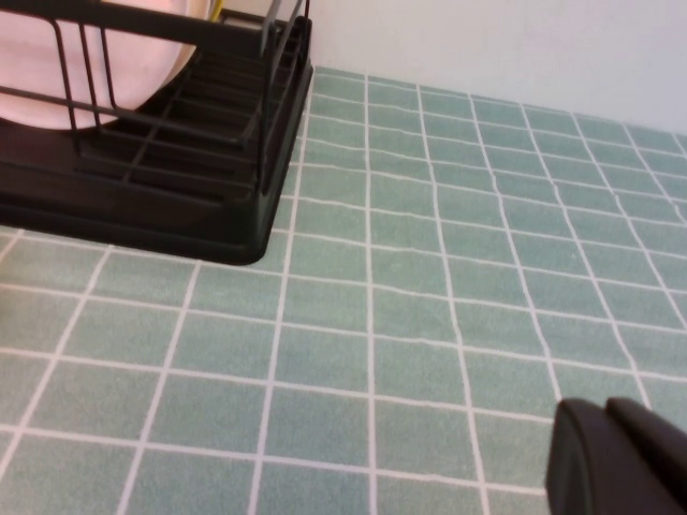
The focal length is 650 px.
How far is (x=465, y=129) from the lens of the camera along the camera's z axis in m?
0.44

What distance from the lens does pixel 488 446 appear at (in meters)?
0.26

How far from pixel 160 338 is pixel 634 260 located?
26.2 cm

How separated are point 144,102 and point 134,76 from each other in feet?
0.04

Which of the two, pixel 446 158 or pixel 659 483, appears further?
pixel 446 158

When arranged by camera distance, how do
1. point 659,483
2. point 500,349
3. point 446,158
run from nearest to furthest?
point 659,483
point 500,349
point 446,158

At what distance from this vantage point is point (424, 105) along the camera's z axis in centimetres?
45.8

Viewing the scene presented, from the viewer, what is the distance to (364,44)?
46.2 cm

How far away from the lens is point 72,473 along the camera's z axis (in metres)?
0.22

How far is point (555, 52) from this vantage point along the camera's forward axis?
461 mm

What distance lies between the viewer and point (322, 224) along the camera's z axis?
1.117 ft

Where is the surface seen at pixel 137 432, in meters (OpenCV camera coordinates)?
(-0.071, 0.060, 0.235)

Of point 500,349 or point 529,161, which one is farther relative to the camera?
point 529,161

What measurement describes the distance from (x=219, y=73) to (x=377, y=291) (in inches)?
7.23

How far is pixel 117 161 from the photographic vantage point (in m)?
0.32

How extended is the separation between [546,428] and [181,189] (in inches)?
7.62

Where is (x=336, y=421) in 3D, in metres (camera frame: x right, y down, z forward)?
(0.001, 0.061, 0.253)

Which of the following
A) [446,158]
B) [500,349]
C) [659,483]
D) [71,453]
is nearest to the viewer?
[659,483]

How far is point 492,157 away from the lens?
1.387 ft

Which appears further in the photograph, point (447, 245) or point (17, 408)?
point (447, 245)

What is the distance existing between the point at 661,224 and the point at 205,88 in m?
0.29

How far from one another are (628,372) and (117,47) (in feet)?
0.94

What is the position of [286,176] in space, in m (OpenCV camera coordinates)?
(-0.028, -0.050, 0.366)
